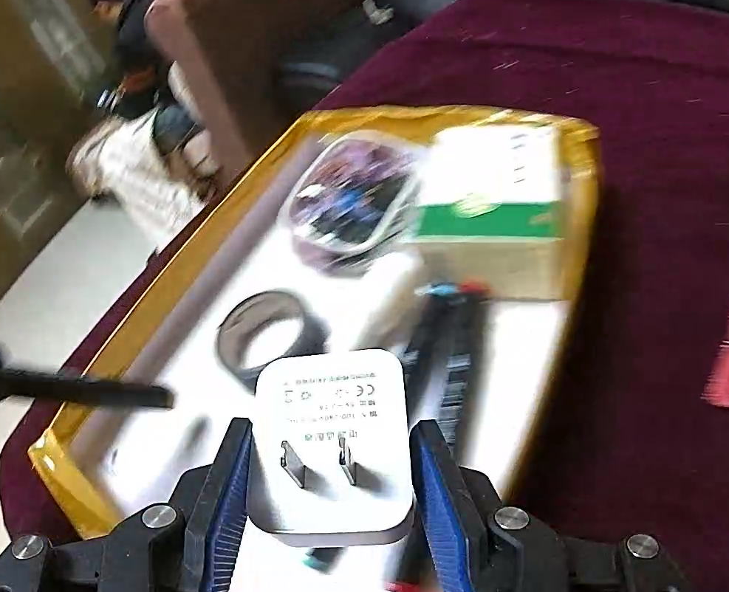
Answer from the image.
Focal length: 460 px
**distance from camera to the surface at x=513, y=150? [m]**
I'd estimate 0.229 m.

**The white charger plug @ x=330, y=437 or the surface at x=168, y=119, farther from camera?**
the surface at x=168, y=119

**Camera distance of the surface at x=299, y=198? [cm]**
Maybe 27.7 cm.

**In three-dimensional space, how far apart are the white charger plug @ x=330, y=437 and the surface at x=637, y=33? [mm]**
It's about 545 mm.

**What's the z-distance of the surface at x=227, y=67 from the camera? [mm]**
It's about 1191 mm away.

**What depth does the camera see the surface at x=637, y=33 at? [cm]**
It's 38.6 cm away.

